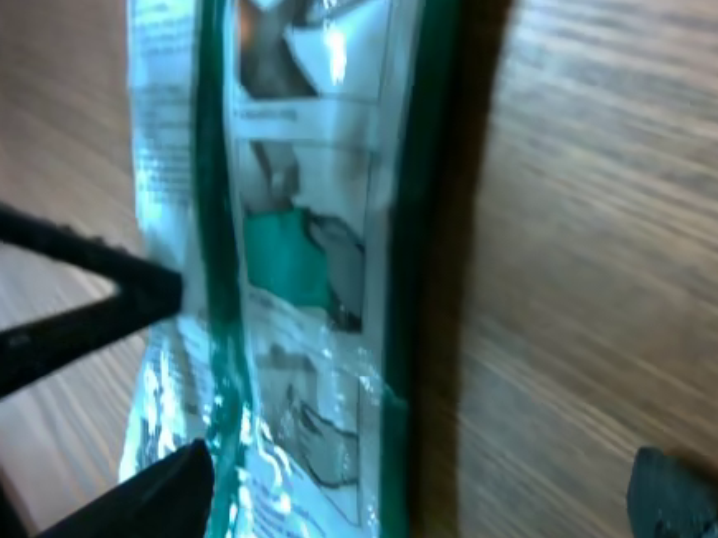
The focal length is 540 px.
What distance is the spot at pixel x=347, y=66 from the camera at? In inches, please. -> Somewhere near 4.4 inches.
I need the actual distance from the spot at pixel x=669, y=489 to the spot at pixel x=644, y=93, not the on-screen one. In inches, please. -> It comes to 2.6 inches.
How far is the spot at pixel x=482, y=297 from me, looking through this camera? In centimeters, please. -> Maybe 11.6 centimeters.
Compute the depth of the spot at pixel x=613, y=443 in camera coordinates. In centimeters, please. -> Approximately 9.9 centimeters.
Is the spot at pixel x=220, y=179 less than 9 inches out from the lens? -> Yes
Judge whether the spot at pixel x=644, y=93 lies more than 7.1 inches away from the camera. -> No
